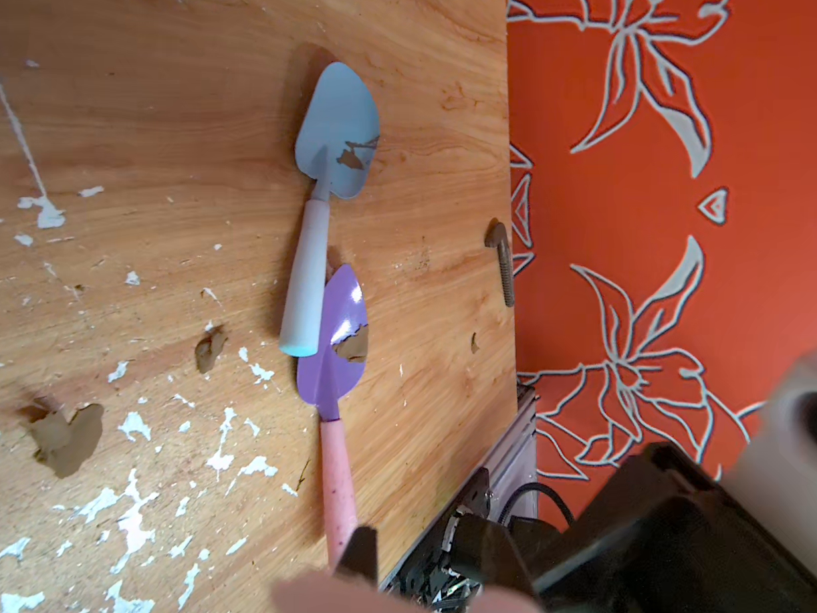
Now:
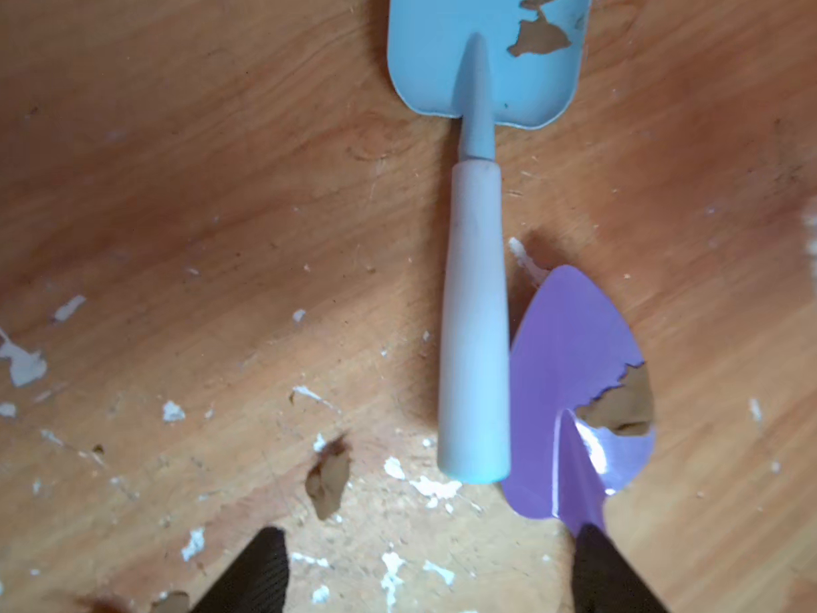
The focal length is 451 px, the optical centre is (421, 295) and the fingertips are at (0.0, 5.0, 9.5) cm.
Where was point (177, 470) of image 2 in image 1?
[123, 318]
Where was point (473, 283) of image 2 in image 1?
[313, 256]
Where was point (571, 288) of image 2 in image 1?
[348, 275]
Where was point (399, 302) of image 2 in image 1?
[267, 259]
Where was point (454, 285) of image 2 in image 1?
[302, 254]
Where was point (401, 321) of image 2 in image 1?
[266, 269]
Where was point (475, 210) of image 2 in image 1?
[318, 222]
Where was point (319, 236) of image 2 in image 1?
[239, 208]
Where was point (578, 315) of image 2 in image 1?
[348, 290]
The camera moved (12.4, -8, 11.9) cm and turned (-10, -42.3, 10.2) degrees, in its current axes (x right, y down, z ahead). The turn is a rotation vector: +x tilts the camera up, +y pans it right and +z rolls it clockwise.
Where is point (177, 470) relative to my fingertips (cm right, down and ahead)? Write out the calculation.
In image 1: (123, 318)
Lens distortion: small
With the camera's turn undone = (123, 318) rotated by (10, 42.3, -10.2) degrees = (491, 255)
Parallax in x = 491 - 177 = 314 px
Pixels from centre = 491 - 421 = 70 px
Depth = (focal length * move right - pixels from centre * move ahead) / parallax = (451 * 12.4 - 70 * 11.9) / 314 = (5592.4 - 833) / 314 = 4759.4 / 314 = 15.2 cm
Right of the camera ≈ -8.3 cm
Down from the camera ≈ 5.6 cm
From the fingertips = (right, down, depth) - fingertips = (-8.3, 5.6, 15.2) - (0.0, 5.0, 9.5) = (-8.3, 0.6, 5.7) cm
If I closed now, would that point be between the fingertips? no
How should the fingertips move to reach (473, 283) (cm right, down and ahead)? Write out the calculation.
In image 1: (313, 256)
Lens distortion: small
With the camera's turn undone = (313, 256) rotated by (10, 42.3, -10.2) degrees = (655, 152)
Parallax in x = 655 - 473 = 182 px
Pixels from centre = 655 - 421 = 234 px
Depth = (focal length * move right - pixels from centre * move ahead) / parallax = (451 * 12.4 - 234 * 11.9) / 182 = (5592.4 - 2784.6) / 182 = 2807.8 / 182 = 15.4 cm
Right of the camera = (x - centre x) * depth / focal length = (473 - 421) * 15.4 / 451 = 1.8 cm
Down from the camera = (y - centre y) * depth / focal length = (283 - 295) * 15.4 / 451 = -0.4 cm
From the fingertips = (right, down, depth) - fingertips = (1.8, -0.4, 15.4) - (0.0, 5.0, 9.5) = (1.8, -5.4, 5.9) cm
If I closed now, would that point be between the fingertips? no
